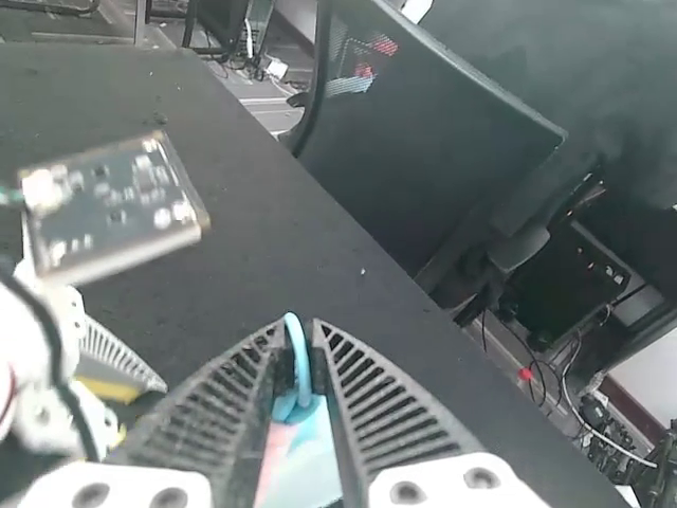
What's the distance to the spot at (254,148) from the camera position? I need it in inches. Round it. 23 in
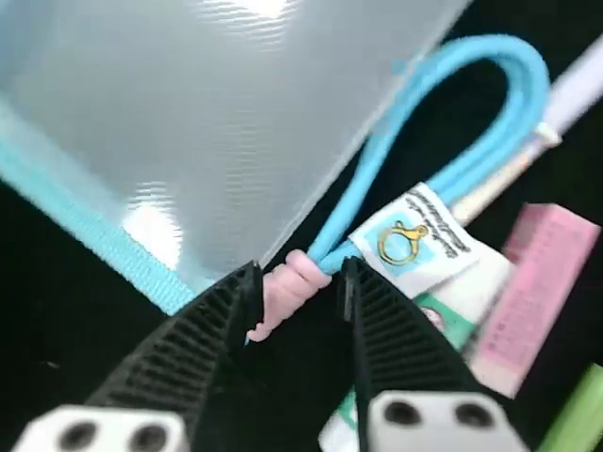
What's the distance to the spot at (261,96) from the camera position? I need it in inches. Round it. 6 in
